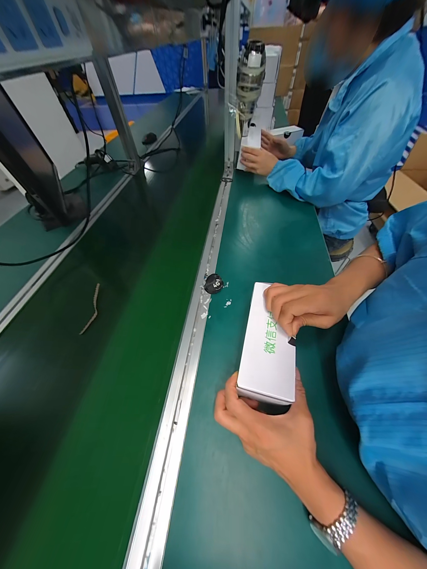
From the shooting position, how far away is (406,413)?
0.647 feet

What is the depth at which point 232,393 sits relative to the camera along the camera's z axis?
25.7 centimetres

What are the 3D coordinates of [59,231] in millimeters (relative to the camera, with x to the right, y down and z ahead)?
(-514, -178, 620)

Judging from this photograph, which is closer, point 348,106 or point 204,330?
point 204,330

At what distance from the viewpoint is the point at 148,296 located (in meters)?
0.801

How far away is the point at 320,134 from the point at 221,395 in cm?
79.1

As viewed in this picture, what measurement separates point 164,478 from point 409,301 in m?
0.416

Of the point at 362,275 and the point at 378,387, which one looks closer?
the point at 378,387

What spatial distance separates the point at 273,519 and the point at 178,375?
0.738 feet

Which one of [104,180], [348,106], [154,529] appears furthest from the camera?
[104,180]

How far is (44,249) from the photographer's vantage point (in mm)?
595

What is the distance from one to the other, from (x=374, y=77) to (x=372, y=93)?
0.102ft

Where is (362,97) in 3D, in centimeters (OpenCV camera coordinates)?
(35.3, -44.2, 43.8)

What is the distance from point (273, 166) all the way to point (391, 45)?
33.5 cm

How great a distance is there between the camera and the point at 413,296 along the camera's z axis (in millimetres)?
234

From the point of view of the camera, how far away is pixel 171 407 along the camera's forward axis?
316 mm

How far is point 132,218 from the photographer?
855mm

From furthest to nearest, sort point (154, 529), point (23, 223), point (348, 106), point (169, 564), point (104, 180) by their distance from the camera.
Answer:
point (104, 180), point (23, 223), point (348, 106), point (154, 529), point (169, 564)

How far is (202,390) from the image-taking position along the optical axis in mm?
324

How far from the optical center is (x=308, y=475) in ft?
0.720

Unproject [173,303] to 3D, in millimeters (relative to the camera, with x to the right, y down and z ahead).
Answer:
(-177, 84, 826)

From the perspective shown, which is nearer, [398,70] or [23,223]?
[398,70]

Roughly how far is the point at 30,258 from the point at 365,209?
114.9cm
